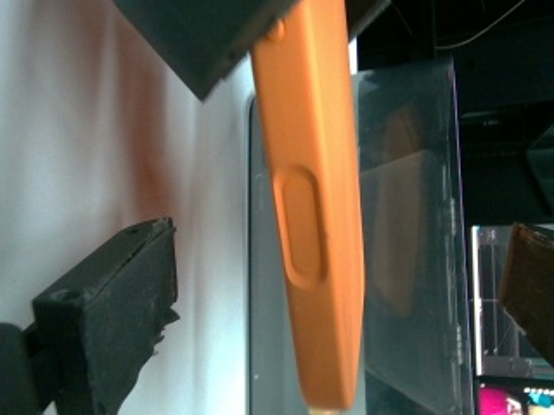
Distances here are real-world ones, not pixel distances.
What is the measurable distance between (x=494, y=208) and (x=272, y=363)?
1.382 meters

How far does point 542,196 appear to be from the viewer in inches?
50.16

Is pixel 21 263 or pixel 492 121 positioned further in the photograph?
pixel 492 121

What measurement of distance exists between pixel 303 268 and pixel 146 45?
0.102 m

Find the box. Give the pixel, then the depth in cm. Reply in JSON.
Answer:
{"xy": [405, 232], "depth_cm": 15.3}

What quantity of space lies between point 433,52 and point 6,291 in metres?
1.214

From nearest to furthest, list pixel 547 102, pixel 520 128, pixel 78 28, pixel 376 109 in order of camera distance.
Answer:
pixel 78 28 → pixel 376 109 → pixel 547 102 → pixel 520 128

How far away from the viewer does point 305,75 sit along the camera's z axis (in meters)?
0.062

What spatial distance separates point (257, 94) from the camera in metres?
0.065

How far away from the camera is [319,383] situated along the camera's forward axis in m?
0.084

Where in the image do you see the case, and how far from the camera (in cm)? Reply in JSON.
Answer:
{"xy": [314, 217], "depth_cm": 7.0}

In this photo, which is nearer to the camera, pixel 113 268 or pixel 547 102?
pixel 113 268

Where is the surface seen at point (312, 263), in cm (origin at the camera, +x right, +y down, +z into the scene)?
(0.7, 1.1, 7.3)

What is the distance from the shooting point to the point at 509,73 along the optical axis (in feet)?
3.559

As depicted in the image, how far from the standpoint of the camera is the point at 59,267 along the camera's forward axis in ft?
0.324

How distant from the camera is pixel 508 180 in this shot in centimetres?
135.7

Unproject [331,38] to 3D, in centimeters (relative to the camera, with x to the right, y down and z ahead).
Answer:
(1.1, -3.5, 7.8)

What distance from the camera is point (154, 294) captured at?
8.0cm

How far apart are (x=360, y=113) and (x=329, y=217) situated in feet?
0.360
